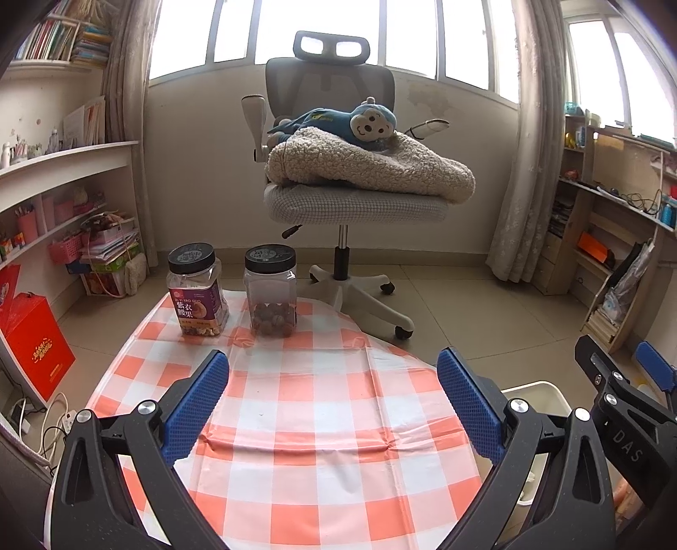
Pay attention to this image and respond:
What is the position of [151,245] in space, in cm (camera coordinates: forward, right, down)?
(115.1, -98.2, -18.7)

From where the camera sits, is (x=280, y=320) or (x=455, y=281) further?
(x=455, y=281)

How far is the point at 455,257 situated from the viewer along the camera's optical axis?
1459 mm

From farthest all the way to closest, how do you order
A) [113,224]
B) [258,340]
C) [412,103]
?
[412,103]
[113,224]
[258,340]

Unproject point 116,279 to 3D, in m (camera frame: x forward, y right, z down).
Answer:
(0.958, -1.065, -0.004)

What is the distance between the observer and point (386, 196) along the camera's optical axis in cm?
56.2

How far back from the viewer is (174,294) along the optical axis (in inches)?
16.59

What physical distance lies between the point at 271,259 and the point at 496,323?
102.4 cm

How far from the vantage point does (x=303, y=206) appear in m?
0.512

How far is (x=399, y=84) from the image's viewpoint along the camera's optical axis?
1009mm

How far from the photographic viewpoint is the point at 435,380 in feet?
1.349

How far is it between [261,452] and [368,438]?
14.8 centimetres

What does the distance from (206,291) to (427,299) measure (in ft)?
3.197

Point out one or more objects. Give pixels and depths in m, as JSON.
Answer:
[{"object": "orange-and-white checked tablecloth", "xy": [305, 427], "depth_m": 0.326}, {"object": "grey office chair", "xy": [338, 198], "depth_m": 0.530}]

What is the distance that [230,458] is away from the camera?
0.875ft

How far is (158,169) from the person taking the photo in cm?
106.6

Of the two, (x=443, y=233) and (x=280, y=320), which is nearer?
(x=280, y=320)

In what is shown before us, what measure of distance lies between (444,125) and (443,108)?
668 mm
